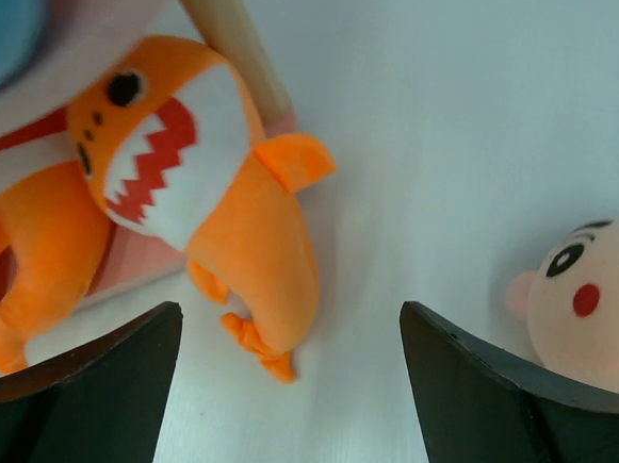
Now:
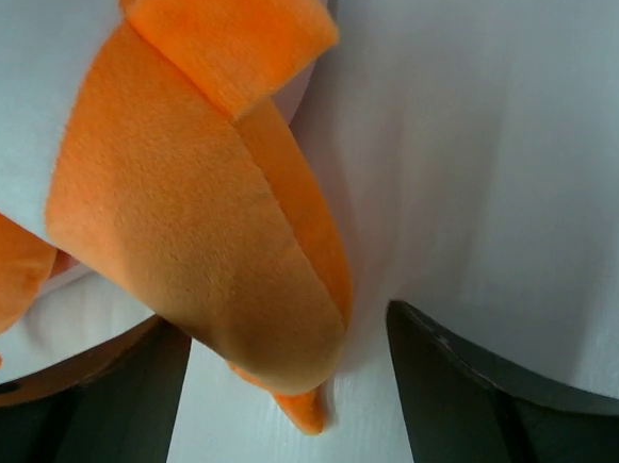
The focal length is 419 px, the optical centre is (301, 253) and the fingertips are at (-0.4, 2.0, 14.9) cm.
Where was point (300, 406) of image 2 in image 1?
[281, 365]
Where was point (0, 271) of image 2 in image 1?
[71, 282]
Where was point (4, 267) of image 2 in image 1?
[74, 279]
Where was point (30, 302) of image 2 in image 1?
[73, 310]
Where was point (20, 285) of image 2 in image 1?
[75, 295]
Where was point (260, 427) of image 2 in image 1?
[247, 390]
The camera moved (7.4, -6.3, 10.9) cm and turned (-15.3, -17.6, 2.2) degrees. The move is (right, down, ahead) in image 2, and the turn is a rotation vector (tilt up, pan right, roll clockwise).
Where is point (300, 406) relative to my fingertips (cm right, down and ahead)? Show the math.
In image 1: (281, 365)
Lens distortion: small
With the camera's turn undone = (281, 365) rotated by (15.3, 17.6, -2.2) degrees = (414, 250)
Disparity in y = 250 - 406 = -156 px
Pixels from centre = 250 - 253 = -3 px
Depth = (focal length * move down - pixels from centre * move ahead) / disparity = (419 * (-6.3) - (-3) * 10.9) / (-156) = (-2639.7 - (-32.7)) / (-156) = -2607 / (-156) = 16.7 cm
Right of the camera = (x - centre x) * depth / focal length = (300 - 301) * 16.7 / 419 = 0.0 cm
Down from the camera = (y - centre y) * depth / focal length = (406 - 253) * 16.7 / 419 = 6.1 cm
Offset = (right, down, depth) - fingertips = (0.0, 6.1, 16.7) - (-0.4, 2.0, 14.9) = (0.4, 4.1, 1.8) cm
Would closing now pinch that exact spot? no
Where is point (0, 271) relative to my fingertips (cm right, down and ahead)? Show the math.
In image 1: (71, 282)
Lens distortion: small
With the camera's turn undone = (71, 282) rotated by (15.3, 17.6, -2.2) degrees = (216, 177)
Disparity in x = 216 - 0 = 216 px
Pixels from centre = 216 - 301 = -85 px
Depth = (focal length * move right - pixels from centre * move ahead) / disparity = (419 * 7.4 - (-85) * 10.9) / 216 = (3100.6 - (-926.5)) / 216 = 4027.1 / 216 = 18.6 cm
Right of the camera ≈ -13.5 cm
Down from the camera ≈ 0.8 cm
Offset = (right, down, depth) - fingertips = (-13.5, 0.8, 18.6) - (-0.4, 2.0, 14.9) = (-13.1, -1.2, 3.7) cm
Would closing now pinch that exact spot? no
